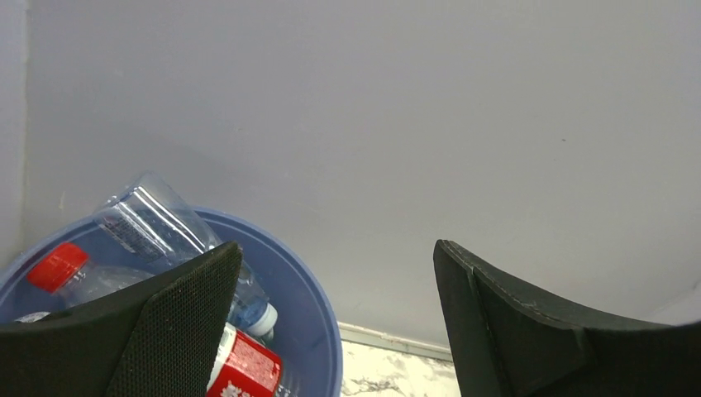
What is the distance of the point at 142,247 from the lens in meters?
0.273

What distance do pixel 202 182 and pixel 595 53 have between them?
490 millimetres

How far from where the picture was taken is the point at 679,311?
79.6 cm

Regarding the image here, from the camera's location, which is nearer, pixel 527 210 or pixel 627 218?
pixel 527 210

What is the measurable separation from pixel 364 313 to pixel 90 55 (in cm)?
56.9

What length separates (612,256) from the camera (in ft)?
2.152

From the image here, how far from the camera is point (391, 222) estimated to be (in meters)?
0.543

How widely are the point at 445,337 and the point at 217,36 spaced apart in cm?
70.8

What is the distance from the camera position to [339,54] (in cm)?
37.5

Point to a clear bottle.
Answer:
(157, 223)

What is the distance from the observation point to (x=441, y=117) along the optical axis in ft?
1.411

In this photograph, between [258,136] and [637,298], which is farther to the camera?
[637,298]

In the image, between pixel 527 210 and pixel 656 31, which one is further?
pixel 527 210

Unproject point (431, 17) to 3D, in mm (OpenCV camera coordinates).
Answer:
(78, -187, 360)

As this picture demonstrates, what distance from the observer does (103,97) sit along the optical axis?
1.247 feet

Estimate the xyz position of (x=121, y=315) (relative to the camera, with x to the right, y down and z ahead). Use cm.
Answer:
(-4.9, 2.4, 7.5)

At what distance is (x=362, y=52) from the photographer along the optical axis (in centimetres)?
37.5

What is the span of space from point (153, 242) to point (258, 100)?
197 mm
